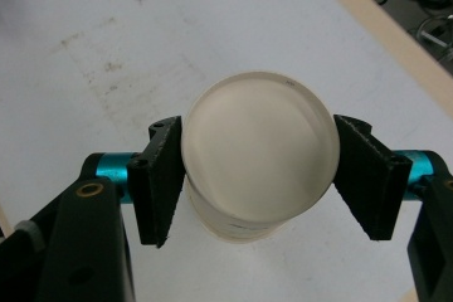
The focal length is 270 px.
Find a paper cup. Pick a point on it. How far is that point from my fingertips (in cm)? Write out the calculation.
Where the fingertips would meet: pixel (256, 171), depth: about 11.2 cm
Paper cup: pixel (259, 137), depth: about 10.3 cm
Ahead = object depth - fingertip depth = 10.3 - 11.2 = -0.9 cm
Right of the fingertips: about 0.1 cm
Down from the fingertips: about -1.3 cm
Straight-line distance = sqrt(ahead^2 + right^2 + down^2) = sqrt((-0.9)^2 + 0.1^2 + (-1.3)^2) = 1.6 cm
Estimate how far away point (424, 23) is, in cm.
119.1
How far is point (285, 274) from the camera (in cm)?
27.7
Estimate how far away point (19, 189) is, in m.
0.292
